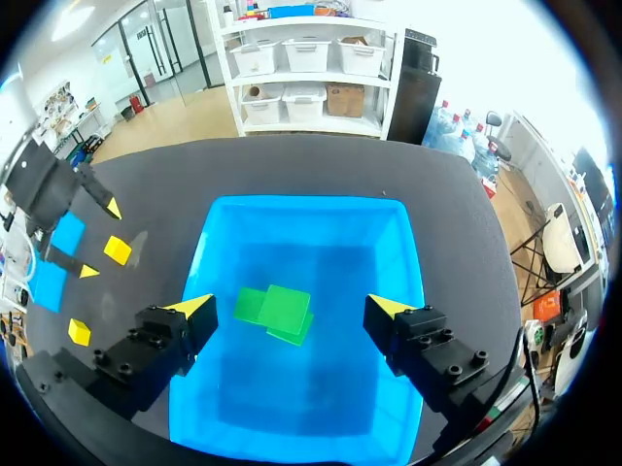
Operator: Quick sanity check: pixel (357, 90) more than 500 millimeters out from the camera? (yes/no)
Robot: Yes.
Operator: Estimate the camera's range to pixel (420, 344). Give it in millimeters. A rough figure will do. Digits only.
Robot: 62
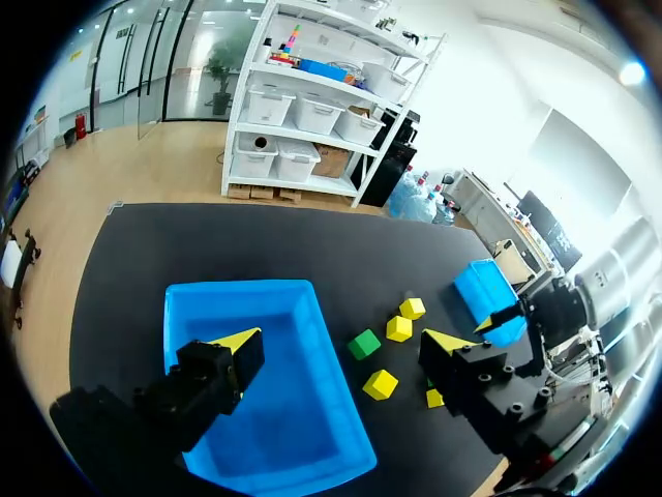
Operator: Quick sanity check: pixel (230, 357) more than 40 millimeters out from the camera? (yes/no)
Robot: Yes.
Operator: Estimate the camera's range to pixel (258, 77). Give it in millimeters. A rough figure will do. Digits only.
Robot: 1148
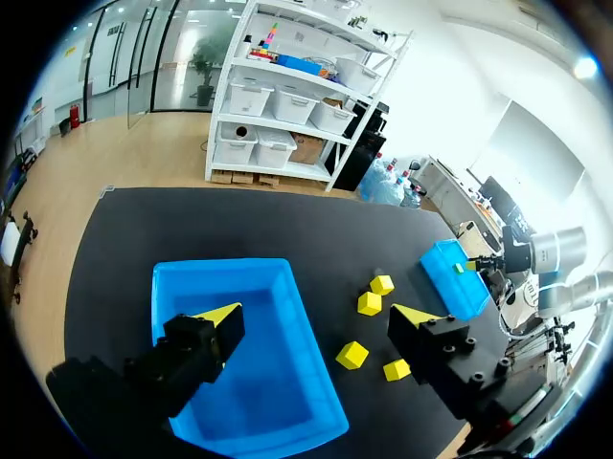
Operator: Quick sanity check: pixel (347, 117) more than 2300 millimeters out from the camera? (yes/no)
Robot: No.
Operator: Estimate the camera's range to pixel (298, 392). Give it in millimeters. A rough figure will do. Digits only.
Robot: 200
